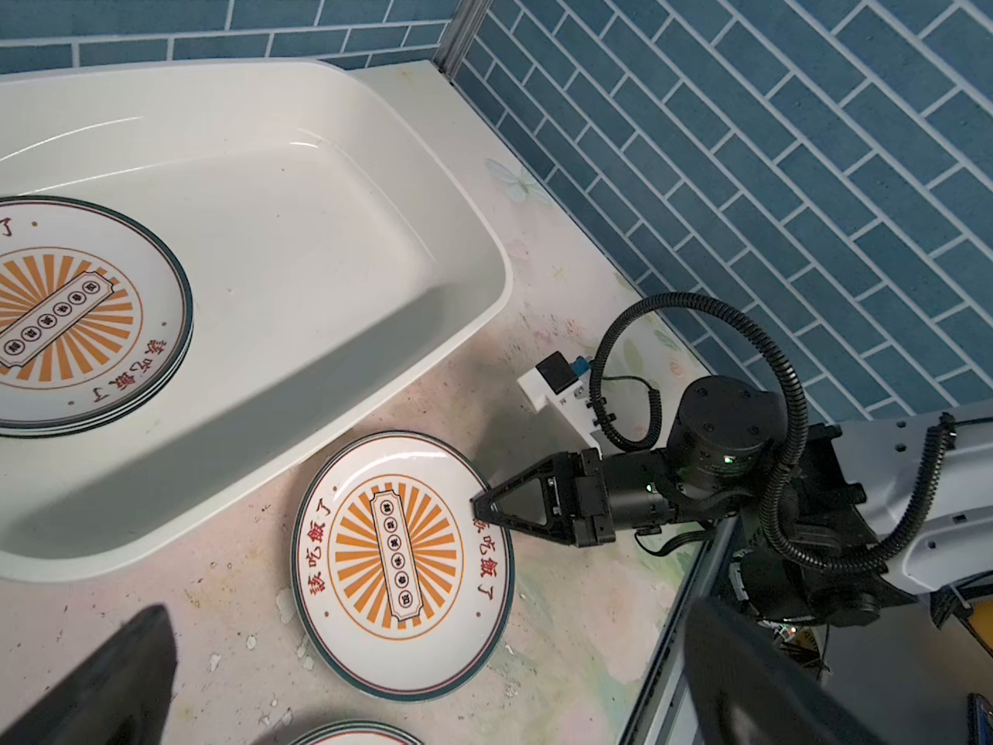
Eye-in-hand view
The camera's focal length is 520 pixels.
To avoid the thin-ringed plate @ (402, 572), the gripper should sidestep right.
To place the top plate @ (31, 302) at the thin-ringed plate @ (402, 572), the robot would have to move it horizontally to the right in the image.
